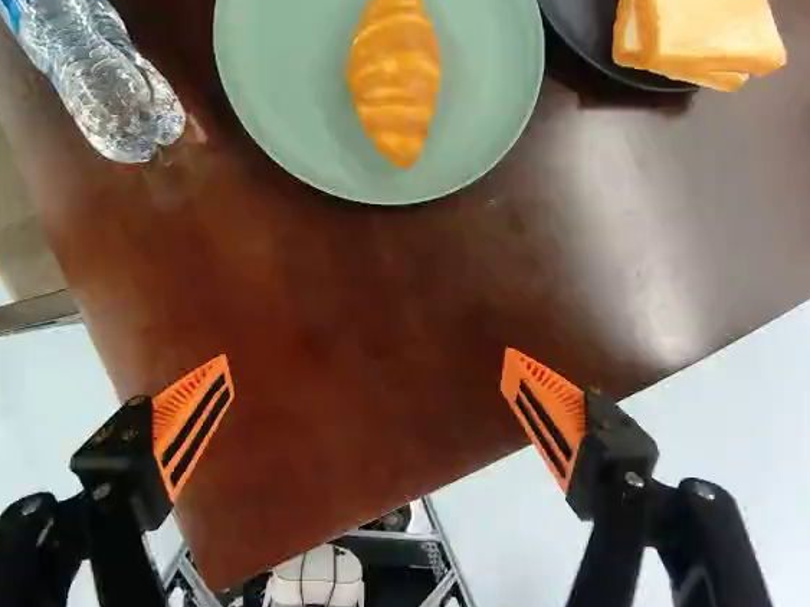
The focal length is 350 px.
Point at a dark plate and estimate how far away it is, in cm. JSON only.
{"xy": [571, 3], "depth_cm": 28.9}
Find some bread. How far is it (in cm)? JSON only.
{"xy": [697, 12], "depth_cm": 25.3}
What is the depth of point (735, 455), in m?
1.099
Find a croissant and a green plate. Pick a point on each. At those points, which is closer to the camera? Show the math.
Croissant: at (393, 66), depth ≈ 23.3 cm
Green plate: at (285, 55), depth ≈ 26.5 cm
Compare the depths: 23.3 < 26.5
Closer to the camera: croissant
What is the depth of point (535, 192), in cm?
29.2
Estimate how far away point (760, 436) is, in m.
1.106
